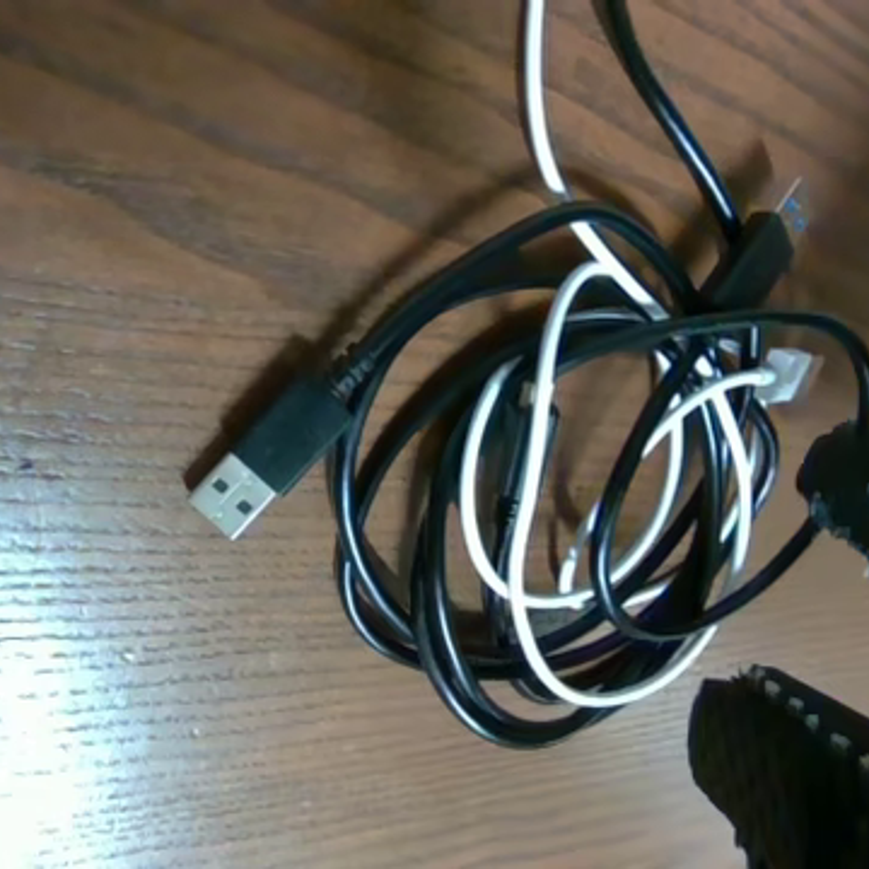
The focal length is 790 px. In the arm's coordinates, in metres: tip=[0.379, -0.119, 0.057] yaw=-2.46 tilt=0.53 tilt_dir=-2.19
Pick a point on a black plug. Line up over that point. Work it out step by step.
Black plug: pixel (273, 459)
Spot straight below the gripper: (168, 512)
Offset right in the picture ≈ 0.019 m
Offset up in the picture ≈ 0.010 m
Picture right, in the arm's axes = (cos(yaw), sin(yaw)) = (cos(-2.46), sin(-2.46)) = (-0.777, -0.630)
Picture up, in the arm's axes = (-sin(yaw), cos(yaw)) = (0.630, -0.777)
Move = offset right · picture right + offset up · picture up = 0.019 · (-0.777, -0.630) + 0.010 · (0.630, -0.777) = (-0.008, -0.020) m
New position = tip + move = (0.379, -0.119) + (-0.008, -0.020) = (0.371, -0.139) m
Length of the move = √((-0.008)² + (-0.020)²) = 0.022 m
Lined up to begin with (within 0.02 m)? 0.022 ≥ 0.02, so no
